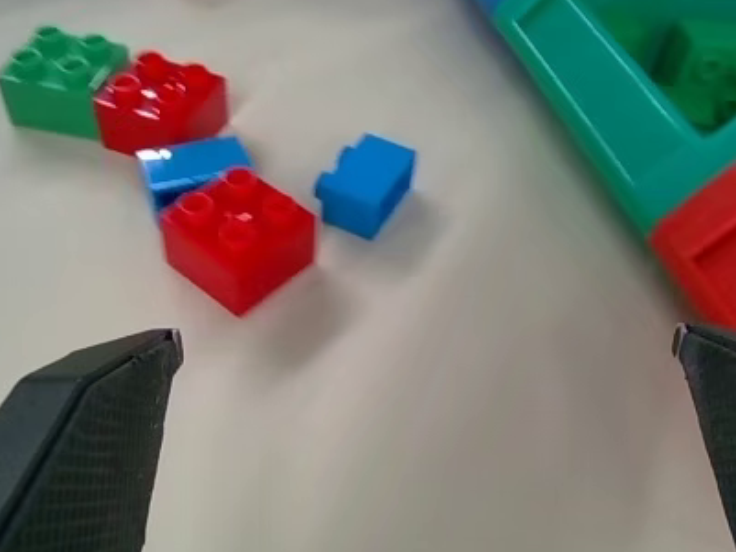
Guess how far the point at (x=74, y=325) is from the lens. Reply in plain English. The point at (x=74, y=325) sits about 20.1cm away.
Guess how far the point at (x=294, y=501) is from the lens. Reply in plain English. The point at (x=294, y=501) sits about 16.9cm away.
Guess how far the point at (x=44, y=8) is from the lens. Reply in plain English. The point at (x=44, y=8) sits about 31.0cm away.
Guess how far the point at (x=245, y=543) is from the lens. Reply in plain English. The point at (x=245, y=543) sits about 16.1cm away.
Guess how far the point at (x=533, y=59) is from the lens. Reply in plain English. The point at (x=533, y=59) sits about 25.5cm away.
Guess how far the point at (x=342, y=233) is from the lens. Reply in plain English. The point at (x=342, y=233) sits about 23.3cm away.
